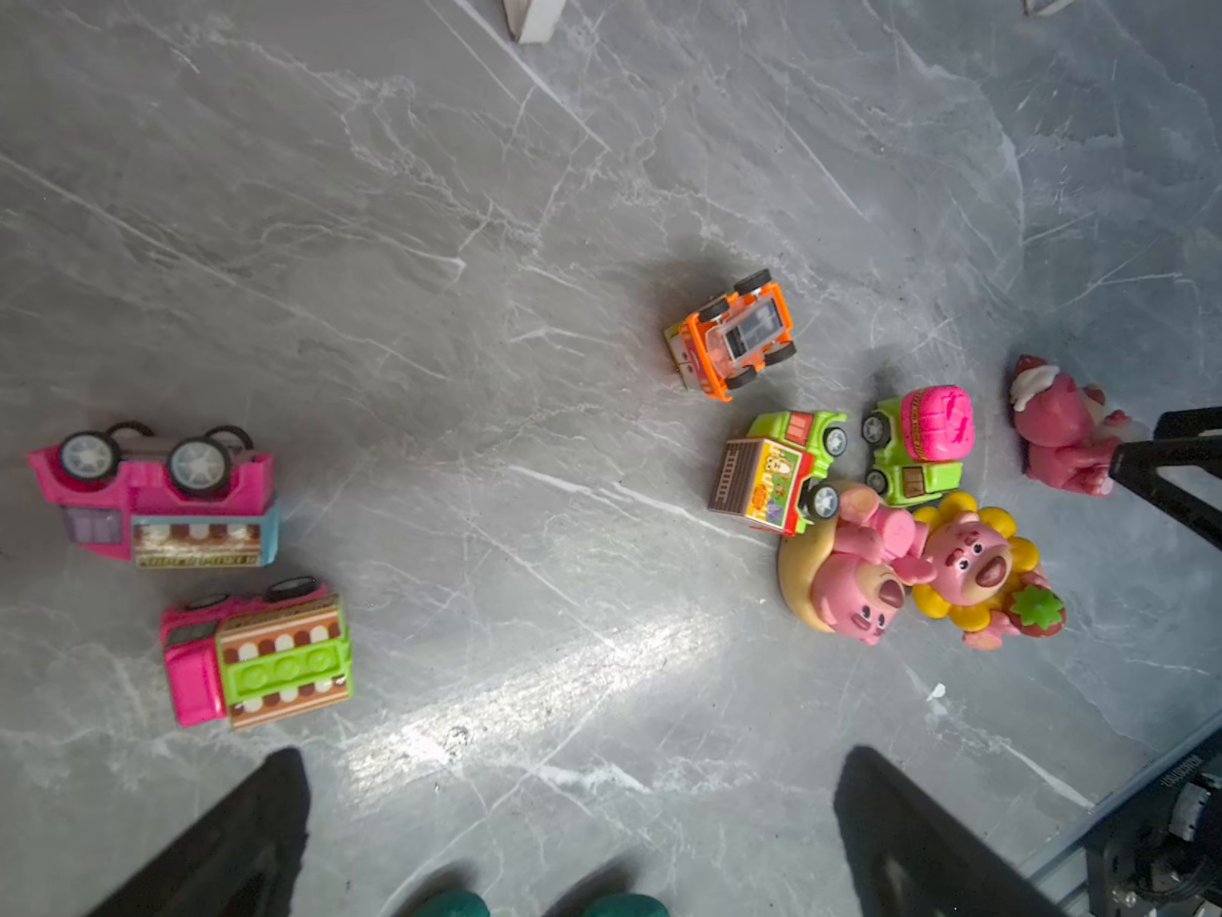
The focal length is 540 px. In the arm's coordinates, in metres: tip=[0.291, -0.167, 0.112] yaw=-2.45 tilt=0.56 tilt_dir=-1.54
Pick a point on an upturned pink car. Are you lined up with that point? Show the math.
Upturned pink car: at (159, 491)
Spot straight below the gripper: (468, 617)
Offset right in the image: about -0.080 m
Offset up in the image: about 0.045 m
Image right, in the arm's axes = (cos(yaw), sin(yaw)) = (cos(-2.45), sin(-2.45)) = (-0.770, -0.638)
Image up, in the arm's axes = (-sin(yaw), cos(yaw)) = (0.638, -0.770)
Move = offset right * image right + offset up * image up = -0.080 * (-0.770, -0.638) + 0.045 * (0.638, -0.770) = (0.090, 0.016) m
New position = tip + move = (0.291, -0.167) + (0.090, 0.016) = (0.381, -0.151) m
Length of the move = sqrt(0.090^2 + 0.016^2) = 0.091 m
Lined up (within 0.02 m)? 0.091 >= 0.02, so no
